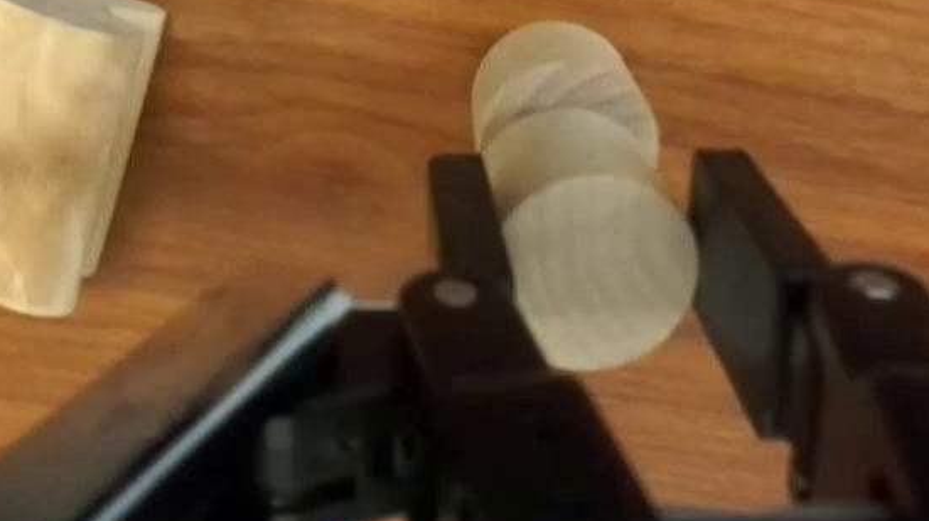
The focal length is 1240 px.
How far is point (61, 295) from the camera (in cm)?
21.4
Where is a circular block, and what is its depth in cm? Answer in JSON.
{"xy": [602, 258], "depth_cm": 16.1}
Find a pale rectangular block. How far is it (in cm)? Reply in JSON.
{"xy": [31, 135], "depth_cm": 20.4}
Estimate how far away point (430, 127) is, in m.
0.231
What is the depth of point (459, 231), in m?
0.145
